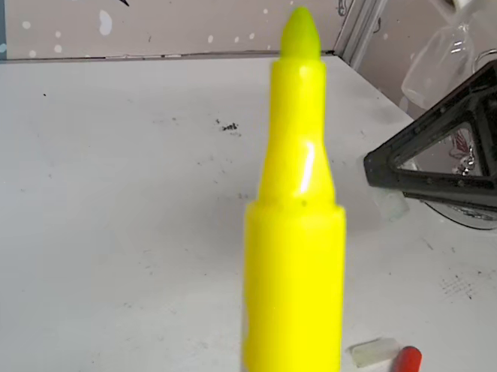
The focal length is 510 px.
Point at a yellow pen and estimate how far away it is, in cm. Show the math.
Pixel: (295, 217)
Edges: (243, 328), (341, 331)
Apparent span = sqrt((341 - 243)^2 + (331 - 328)^2) = 98 px
Actual span: about 1.3 cm
Depth = focal length * actual span / apparent span = 510 * 1.3 / 98 = 6.8 cm
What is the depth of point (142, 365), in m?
0.33
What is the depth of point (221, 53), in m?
0.77
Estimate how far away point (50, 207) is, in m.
0.40
